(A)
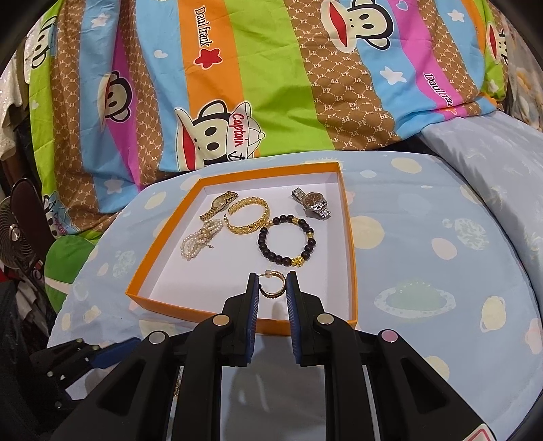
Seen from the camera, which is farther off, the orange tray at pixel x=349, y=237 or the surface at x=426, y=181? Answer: Of the orange tray at pixel x=349, y=237 and the surface at x=426, y=181, the one with the larger depth is the surface at x=426, y=181.
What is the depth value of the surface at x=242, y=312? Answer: The camera is separated from the surface at x=242, y=312 by 8.5 centimetres.
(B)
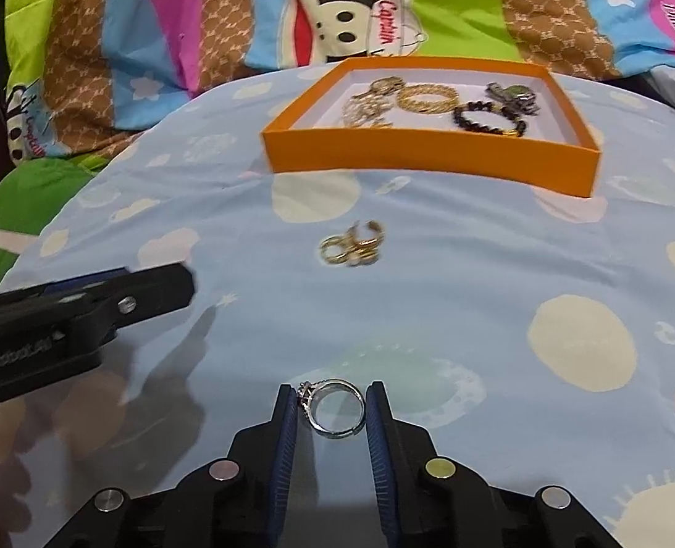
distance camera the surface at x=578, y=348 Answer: The surface at x=578, y=348 sits 12.6 centimetres from the camera.
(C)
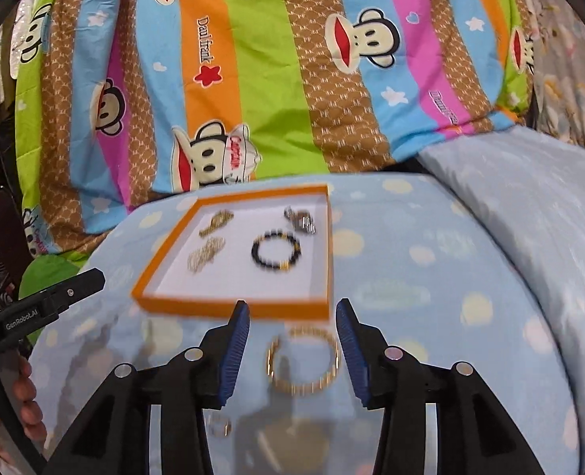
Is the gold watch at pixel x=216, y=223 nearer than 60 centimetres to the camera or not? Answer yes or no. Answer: Yes.
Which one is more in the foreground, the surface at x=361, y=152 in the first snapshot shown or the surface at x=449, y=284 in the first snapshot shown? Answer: Of the surface at x=361, y=152 in the first snapshot shown and the surface at x=449, y=284 in the first snapshot shown, the camera is closer to the surface at x=449, y=284 in the first snapshot shown.
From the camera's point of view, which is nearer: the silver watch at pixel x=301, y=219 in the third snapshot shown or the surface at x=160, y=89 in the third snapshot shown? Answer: Between the silver watch at pixel x=301, y=219 in the third snapshot shown and the surface at x=160, y=89 in the third snapshot shown, the one closer to the camera is the silver watch at pixel x=301, y=219 in the third snapshot shown.
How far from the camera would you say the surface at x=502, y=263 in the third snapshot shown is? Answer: Relative to the camera, the surface at x=502, y=263 in the third snapshot shown sits at a depth of 20.6 centimetres.
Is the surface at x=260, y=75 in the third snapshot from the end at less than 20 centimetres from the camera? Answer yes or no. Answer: No.
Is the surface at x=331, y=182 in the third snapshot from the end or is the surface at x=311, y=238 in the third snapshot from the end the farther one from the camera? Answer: Seen from the camera, of the surface at x=331, y=182 in the third snapshot from the end and the surface at x=311, y=238 in the third snapshot from the end the further one is the surface at x=331, y=182 in the third snapshot from the end.
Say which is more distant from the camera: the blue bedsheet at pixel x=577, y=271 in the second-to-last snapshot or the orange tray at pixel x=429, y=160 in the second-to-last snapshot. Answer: For the blue bedsheet at pixel x=577, y=271 in the second-to-last snapshot versus the orange tray at pixel x=429, y=160 in the second-to-last snapshot, the deeper object is the orange tray.
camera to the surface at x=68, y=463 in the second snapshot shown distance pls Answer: Measured from the camera, the surface at x=68, y=463 in the second snapshot shown is 12.5 centimetres away.
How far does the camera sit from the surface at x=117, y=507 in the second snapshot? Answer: Measured from the camera, the surface at x=117, y=507 in the second snapshot is 5.7 centimetres away.
